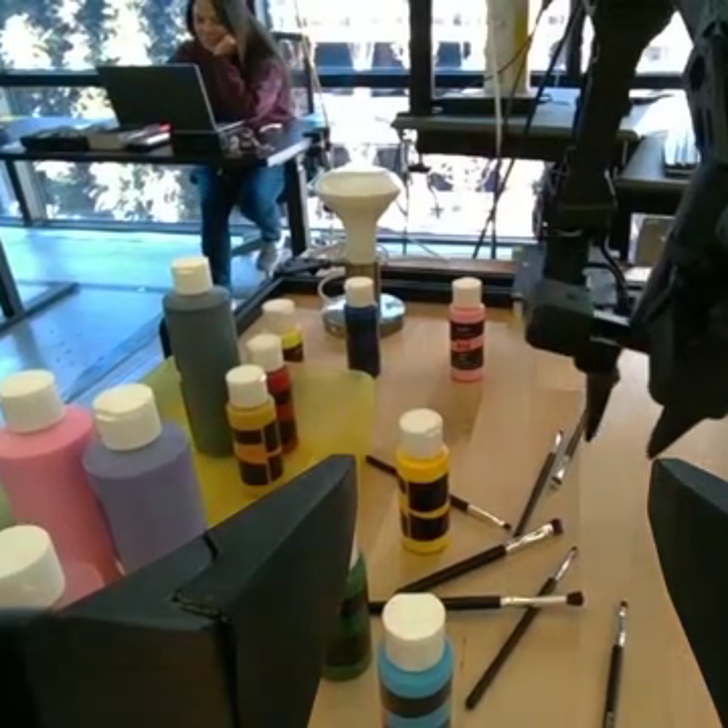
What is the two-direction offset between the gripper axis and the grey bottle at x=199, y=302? 0.191 m to the left, 0.062 m down
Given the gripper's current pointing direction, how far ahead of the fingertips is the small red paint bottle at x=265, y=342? ~0.388 m
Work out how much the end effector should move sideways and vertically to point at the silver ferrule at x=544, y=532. 0.062 m to the right, 0.210 m down
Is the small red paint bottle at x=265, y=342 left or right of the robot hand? left
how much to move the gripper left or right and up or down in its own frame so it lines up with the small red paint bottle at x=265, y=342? 0.147 m to the left, 0.098 m down
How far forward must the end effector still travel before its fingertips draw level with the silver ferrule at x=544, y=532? ~0.298 m
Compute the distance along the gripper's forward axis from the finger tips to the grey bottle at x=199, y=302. ~0.375 m
